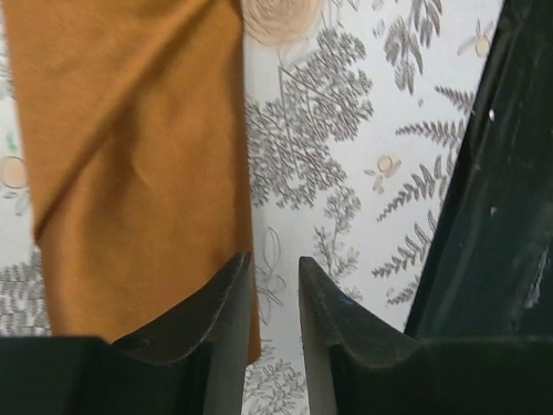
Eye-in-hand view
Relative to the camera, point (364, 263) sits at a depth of 22 cm.
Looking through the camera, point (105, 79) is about 16 cm away.
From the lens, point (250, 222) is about 20 cm away.
